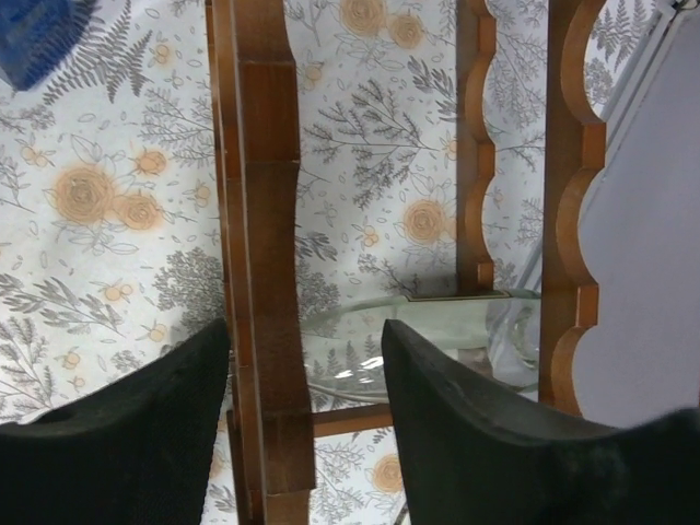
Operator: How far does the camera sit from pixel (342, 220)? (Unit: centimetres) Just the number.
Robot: 40.7
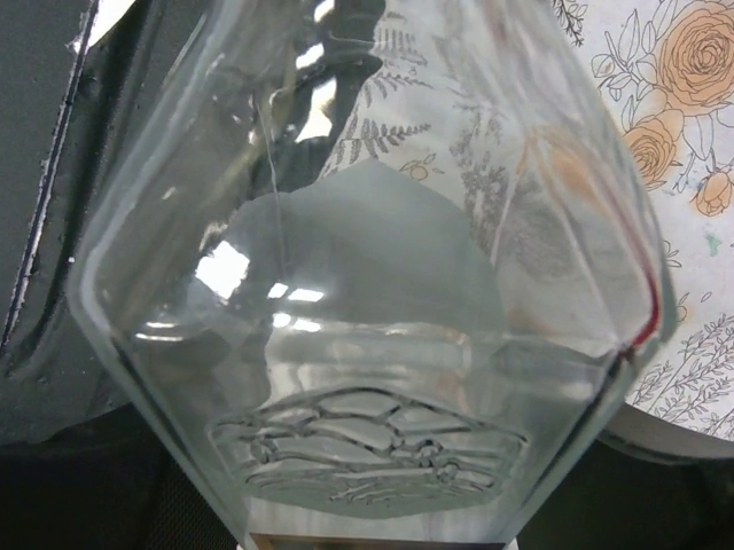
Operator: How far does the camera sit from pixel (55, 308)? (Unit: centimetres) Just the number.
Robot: 21.4
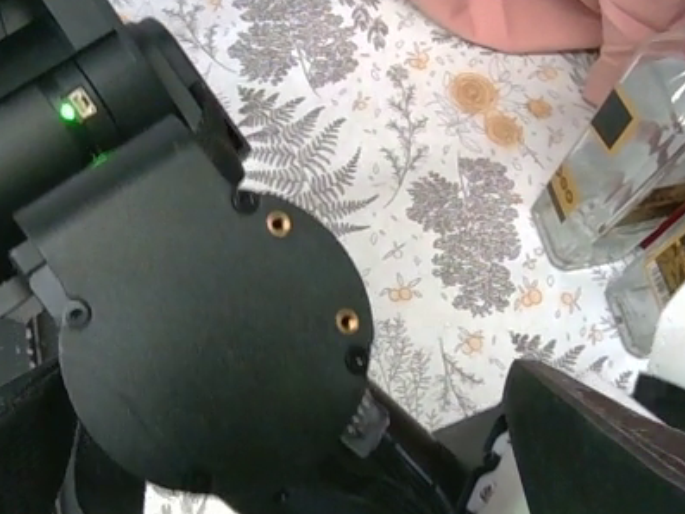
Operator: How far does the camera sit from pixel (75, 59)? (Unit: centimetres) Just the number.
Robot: 19.3
